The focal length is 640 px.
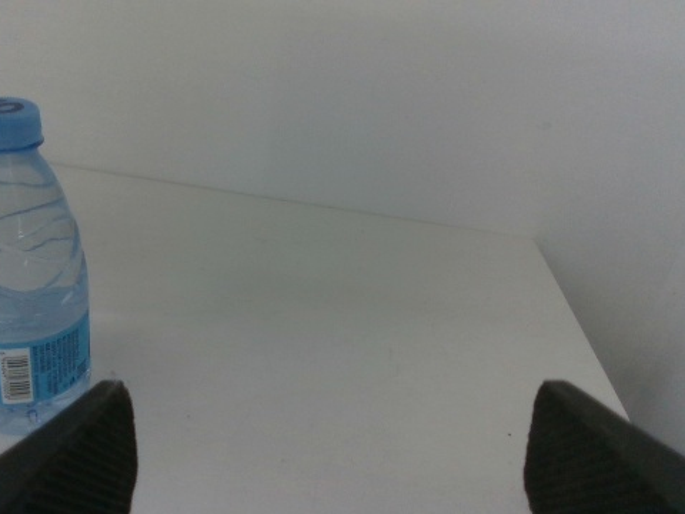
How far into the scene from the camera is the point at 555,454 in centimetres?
11.0

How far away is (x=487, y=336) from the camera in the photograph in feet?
1.63

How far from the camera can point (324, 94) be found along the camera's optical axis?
0.60m

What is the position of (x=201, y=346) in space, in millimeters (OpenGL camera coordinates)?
(-92, -59, -417)

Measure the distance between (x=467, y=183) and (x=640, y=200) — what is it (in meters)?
0.17

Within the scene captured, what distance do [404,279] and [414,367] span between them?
4.83 inches

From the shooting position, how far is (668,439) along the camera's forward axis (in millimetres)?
639

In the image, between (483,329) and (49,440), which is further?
(483,329)

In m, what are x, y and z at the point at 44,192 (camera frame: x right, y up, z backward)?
(-0.133, 0.029, -0.279)

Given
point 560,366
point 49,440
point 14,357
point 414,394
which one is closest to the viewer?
point 49,440

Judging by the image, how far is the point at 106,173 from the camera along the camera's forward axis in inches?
25.00

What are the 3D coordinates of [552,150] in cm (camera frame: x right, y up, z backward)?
(19.6, 9.9, -62.5)

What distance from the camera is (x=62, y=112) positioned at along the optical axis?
60.6 centimetres

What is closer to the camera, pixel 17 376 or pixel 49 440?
pixel 49 440

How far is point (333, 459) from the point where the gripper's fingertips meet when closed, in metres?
0.25

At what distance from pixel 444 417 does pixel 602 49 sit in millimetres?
369

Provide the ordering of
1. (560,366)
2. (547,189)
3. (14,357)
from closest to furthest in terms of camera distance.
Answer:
1. (14,357)
2. (560,366)
3. (547,189)

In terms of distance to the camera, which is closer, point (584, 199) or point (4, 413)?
point (4, 413)

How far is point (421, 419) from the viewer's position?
1.301 ft

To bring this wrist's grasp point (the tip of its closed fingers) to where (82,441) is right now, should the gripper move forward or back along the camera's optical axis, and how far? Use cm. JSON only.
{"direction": "back", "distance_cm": 2.8}

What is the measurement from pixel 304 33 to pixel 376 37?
63 mm

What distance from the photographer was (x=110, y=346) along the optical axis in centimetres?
39.8

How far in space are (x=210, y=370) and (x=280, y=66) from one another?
0.31 meters

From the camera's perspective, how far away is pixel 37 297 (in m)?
0.29

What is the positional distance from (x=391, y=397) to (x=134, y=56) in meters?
0.39

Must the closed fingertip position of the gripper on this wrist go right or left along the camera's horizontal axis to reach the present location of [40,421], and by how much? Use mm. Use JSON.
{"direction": "left", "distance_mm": 152}

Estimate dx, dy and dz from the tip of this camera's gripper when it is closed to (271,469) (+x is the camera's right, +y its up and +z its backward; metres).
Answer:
(-0.035, -0.079, -0.218)
